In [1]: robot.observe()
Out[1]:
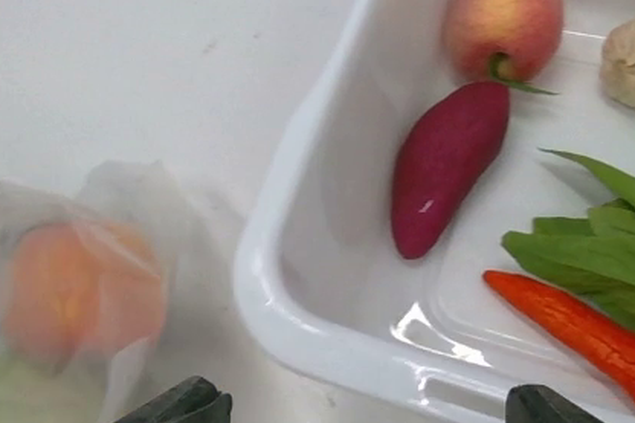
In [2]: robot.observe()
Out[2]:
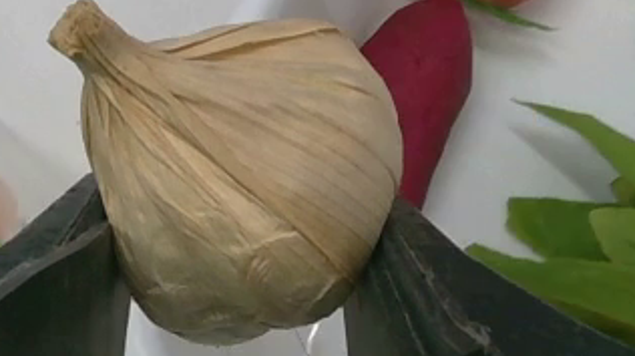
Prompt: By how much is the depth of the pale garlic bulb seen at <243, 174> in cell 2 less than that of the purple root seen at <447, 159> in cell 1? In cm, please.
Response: 26.7 centimeters.

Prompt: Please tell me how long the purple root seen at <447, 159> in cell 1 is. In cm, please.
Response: 10.8 centimeters.

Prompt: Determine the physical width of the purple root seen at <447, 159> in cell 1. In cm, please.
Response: 4.8 centimeters.

